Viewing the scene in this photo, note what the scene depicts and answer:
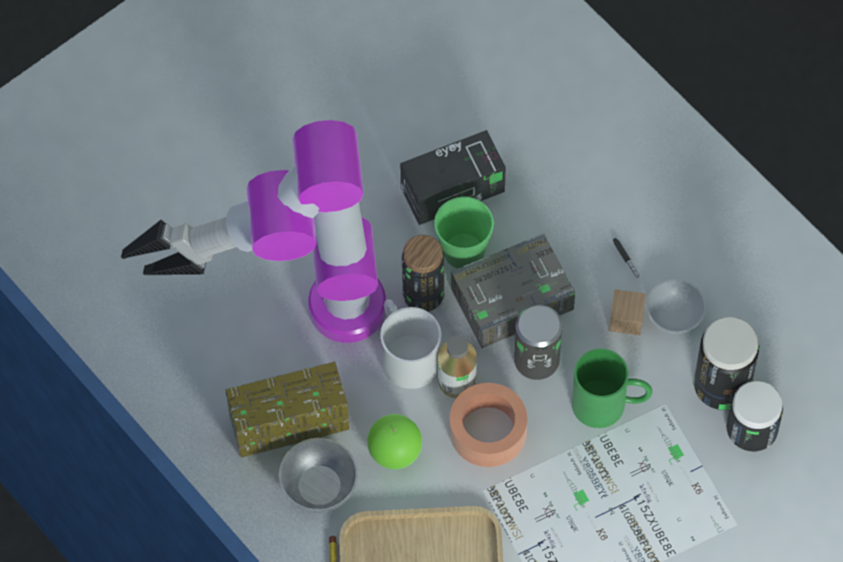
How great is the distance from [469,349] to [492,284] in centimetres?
13.7

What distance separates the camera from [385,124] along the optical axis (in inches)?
183.75

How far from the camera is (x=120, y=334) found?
4.516 meters

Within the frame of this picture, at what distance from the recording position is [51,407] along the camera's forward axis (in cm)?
431.6

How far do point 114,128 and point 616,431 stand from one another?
89.6 centimetres

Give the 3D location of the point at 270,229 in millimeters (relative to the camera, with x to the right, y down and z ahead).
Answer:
(-200, -68, 4115)

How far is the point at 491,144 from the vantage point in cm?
455.9

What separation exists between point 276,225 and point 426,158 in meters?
0.491

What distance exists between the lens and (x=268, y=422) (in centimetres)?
434.8

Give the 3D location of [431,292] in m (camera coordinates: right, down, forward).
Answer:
(0.015, 0.017, 4.469)

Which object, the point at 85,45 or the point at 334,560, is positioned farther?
the point at 85,45

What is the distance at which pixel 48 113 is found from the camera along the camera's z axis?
4.680m

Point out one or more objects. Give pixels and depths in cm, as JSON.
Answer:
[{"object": "plug", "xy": [625, 255], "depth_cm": 455.5}]

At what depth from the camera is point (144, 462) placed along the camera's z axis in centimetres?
401.1

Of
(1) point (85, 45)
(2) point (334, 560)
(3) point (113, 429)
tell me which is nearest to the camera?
(3) point (113, 429)

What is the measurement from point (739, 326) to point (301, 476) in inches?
25.87

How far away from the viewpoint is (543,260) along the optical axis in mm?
4497
